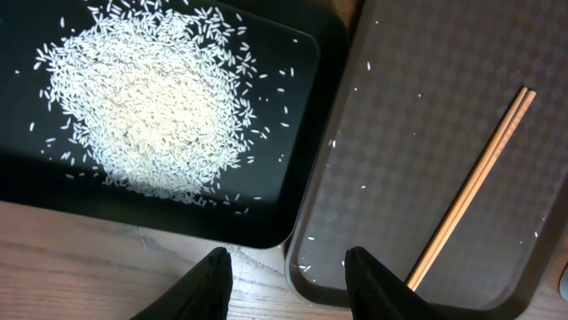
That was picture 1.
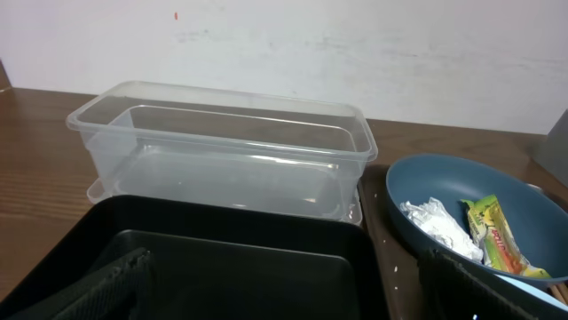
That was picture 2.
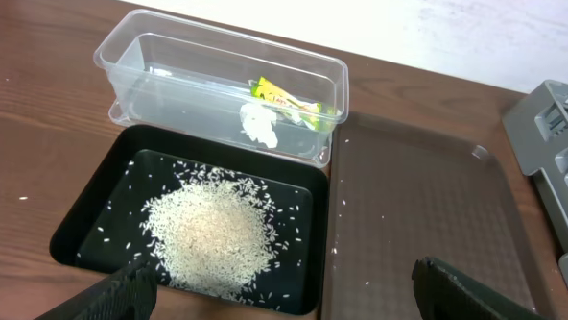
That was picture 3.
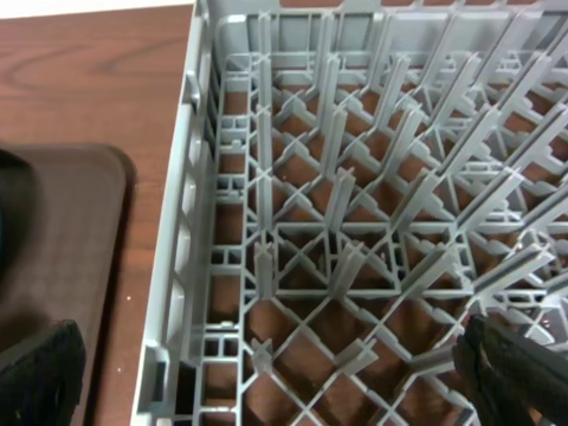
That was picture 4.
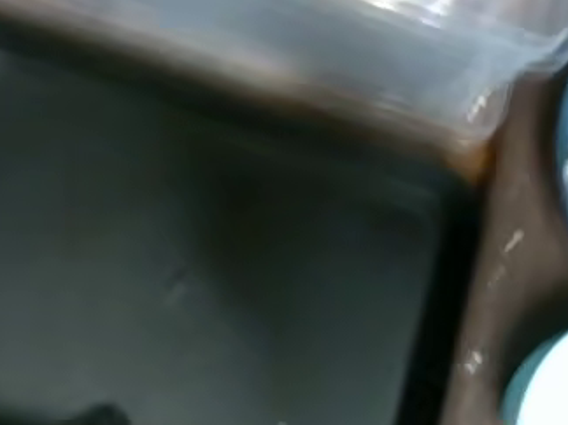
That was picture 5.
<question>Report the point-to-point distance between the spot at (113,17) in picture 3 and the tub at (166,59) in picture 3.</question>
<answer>Approx. 212 mm</answer>
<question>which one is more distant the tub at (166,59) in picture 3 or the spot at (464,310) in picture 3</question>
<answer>The tub at (166,59) in picture 3</answer>
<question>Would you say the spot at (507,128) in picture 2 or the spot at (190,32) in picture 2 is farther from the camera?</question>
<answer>The spot at (507,128) in picture 2</answer>
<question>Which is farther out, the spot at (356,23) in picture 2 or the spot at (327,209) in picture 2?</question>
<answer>The spot at (356,23) in picture 2</answer>
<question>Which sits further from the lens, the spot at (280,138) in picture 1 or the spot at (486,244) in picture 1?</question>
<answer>The spot at (486,244) in picture 1</answer>
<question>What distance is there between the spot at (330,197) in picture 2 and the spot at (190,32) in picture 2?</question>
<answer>Approx. 413 mm</answer>
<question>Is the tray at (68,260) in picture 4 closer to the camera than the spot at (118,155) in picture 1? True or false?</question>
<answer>False</answer>
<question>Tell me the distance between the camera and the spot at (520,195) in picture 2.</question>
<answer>Approx. 355 mm</answer>
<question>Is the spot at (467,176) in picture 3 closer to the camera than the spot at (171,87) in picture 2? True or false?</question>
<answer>False</answer>
